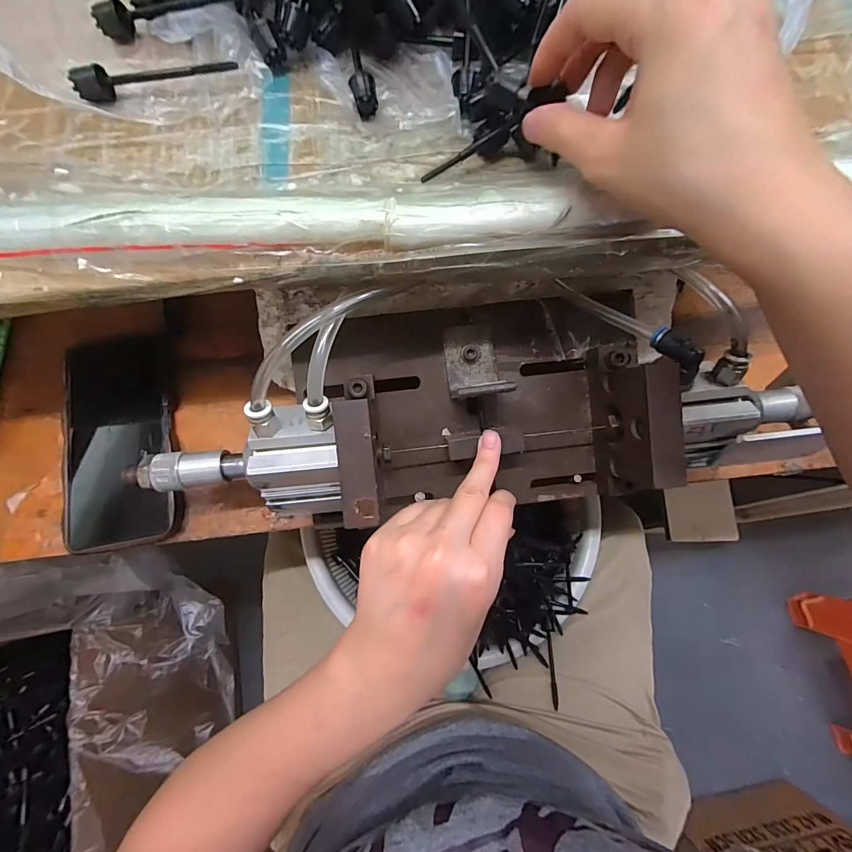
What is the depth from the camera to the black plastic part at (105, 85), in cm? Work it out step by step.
Edge pixels: (67, 71), (238, 69)
Physical size parallel to the image plane ≈ 9.6 cm
Size in pixels = √((238 − 67)² + (71 − 69)²) = 171 px
Focal length ≈ 400 px
Distance from the camera = focal length × physical size / size in pixels = 400 × 9.6 / 171 = 22.5 cm
